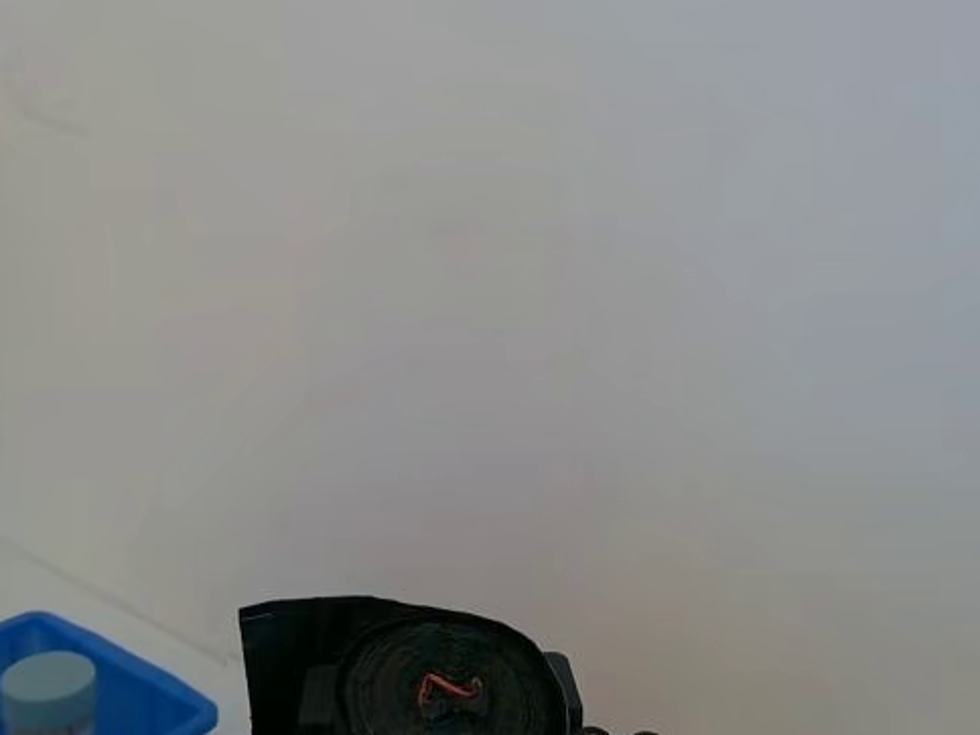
(1) What distance is the light blue lid from the camera at? A rough figure will do.
Solution: 44 cm.
(2) For my lab report, what is the width of the light blue lid? A rough figure will do.
Solution: 5 cm.
